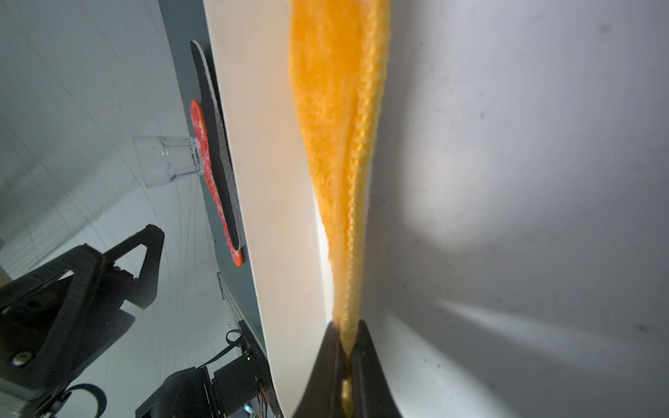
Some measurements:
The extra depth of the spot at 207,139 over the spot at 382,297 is 185 millimeters.
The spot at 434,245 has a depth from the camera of 82 millimeters.
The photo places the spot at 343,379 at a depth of 73 millimeters.
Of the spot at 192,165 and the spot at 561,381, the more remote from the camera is the spot at 192,165.
